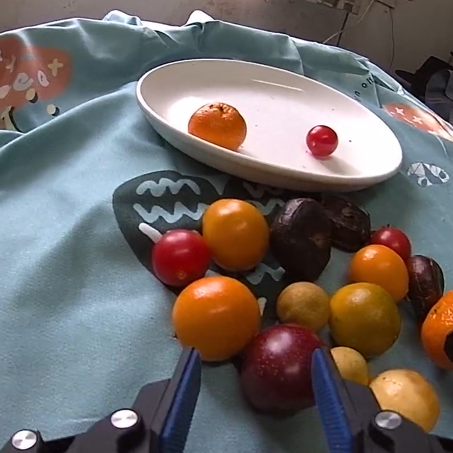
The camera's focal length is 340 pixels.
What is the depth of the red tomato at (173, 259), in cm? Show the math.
True size: about 3.0 cm
Edge pixels: (153, 271), (205, 243)
Size in pixels = sqrt((205 - 153)^2 + (271 - 243)^2) = 59 px
Distance = focal length * true size / size in pixels = 340 * 3.0 / 59 = 17.3 cm
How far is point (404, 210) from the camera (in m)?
0.275
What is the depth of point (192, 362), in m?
0.108
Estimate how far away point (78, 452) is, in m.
0.068
